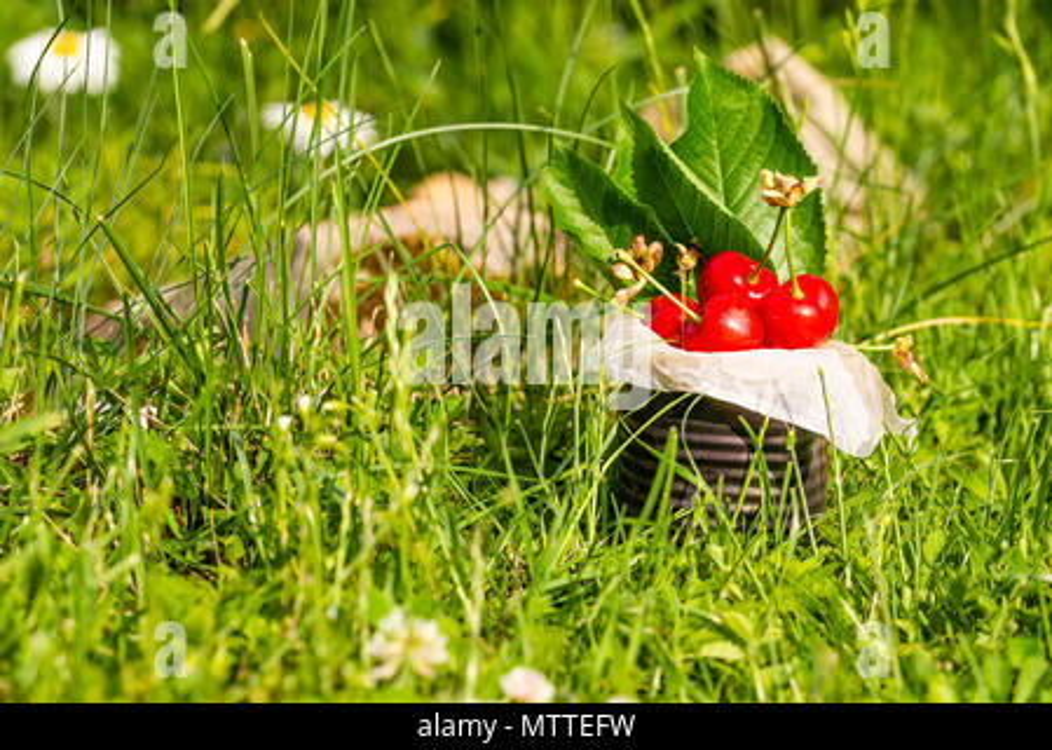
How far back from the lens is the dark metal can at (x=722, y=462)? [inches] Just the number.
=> 20.5
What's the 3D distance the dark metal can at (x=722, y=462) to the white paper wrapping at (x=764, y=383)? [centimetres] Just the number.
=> 3.3
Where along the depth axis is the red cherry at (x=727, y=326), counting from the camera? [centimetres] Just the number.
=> 50.9
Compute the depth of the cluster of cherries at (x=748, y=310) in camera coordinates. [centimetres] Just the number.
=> 51.7
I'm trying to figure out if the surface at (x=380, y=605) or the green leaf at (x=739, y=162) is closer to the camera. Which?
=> surface at (x=380, y=605)
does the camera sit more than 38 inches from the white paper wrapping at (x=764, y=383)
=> no
